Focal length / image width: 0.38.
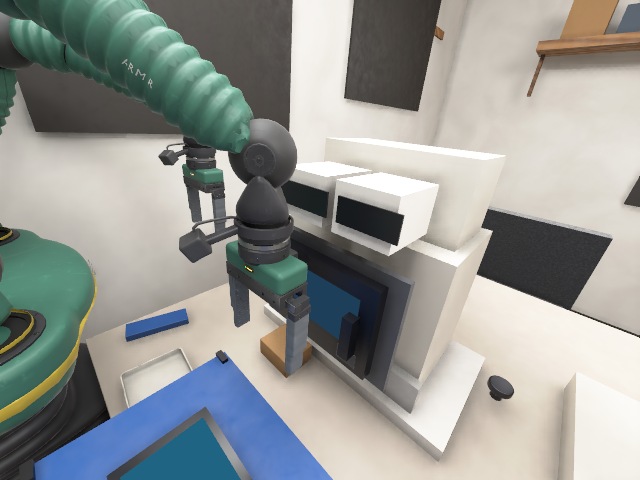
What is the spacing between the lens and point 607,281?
194.1cm

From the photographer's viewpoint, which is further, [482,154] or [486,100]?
[486,100]

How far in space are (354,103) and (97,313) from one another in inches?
61.94

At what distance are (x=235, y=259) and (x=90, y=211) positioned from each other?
0.788m

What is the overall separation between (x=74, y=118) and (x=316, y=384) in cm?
93.9

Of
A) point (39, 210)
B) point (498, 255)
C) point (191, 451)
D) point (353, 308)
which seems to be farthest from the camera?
point (498, 255)

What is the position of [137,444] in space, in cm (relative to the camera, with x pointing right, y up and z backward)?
(-22.8, -25.5, -32.6)

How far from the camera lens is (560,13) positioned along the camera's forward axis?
1763 millimetres

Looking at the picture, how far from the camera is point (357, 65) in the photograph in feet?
4.650

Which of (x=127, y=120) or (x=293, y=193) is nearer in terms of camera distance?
(x=293, y=193)

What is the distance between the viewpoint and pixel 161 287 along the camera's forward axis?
3.494ft

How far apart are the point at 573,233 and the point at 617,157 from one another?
106.5 cm

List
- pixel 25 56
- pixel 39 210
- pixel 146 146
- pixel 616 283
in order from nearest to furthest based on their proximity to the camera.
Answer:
1. pixel 25 56
2. pixel 39 210
3. pixel 146 146
4. pixel 616 283

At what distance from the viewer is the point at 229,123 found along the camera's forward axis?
0.767 feet

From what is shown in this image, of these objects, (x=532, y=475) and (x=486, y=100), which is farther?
(x=486, y=100)

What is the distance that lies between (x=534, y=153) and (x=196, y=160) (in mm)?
2484

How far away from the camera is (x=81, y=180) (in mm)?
778

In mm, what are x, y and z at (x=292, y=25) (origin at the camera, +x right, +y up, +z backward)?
(-115, 897, -1091)

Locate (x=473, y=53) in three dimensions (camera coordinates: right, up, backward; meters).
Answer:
(1.256, 1.526, -2.135)

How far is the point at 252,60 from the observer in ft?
3.293

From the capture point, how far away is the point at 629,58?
1.619 meters

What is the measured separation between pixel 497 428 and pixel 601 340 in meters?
0.555

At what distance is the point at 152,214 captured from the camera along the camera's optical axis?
949mm
